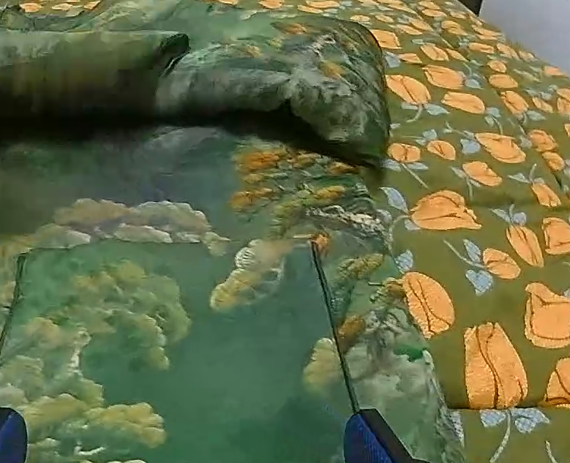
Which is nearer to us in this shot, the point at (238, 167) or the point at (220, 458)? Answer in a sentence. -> Of the point at (238, 167) and the point at (220, 458), the lower depth value goes to the point at (220, 458).
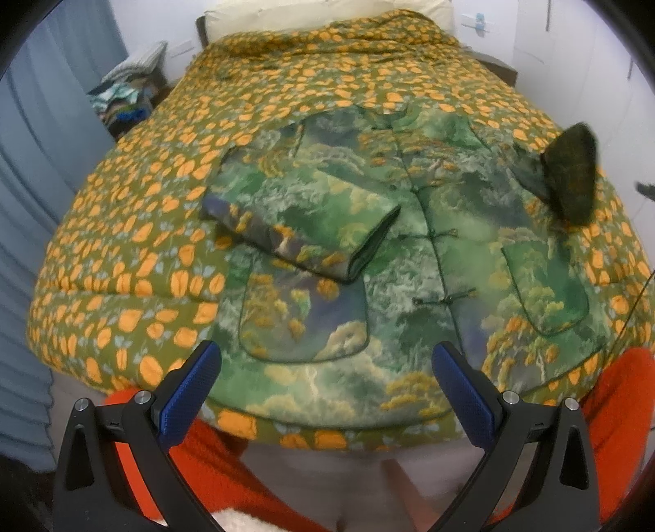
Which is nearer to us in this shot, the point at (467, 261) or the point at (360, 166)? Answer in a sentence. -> Of the point at (467, 261) and the point at (360, 166), the lower depth value goes to the point at (467, 261).
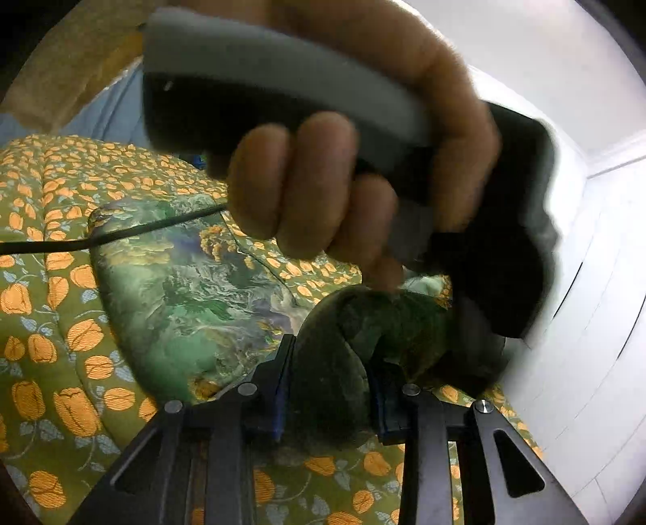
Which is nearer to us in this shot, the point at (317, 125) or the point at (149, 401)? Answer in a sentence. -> Of the point at (317, 125) and the point at (149, 401), the lower depth value goes to the point at (317, 125).
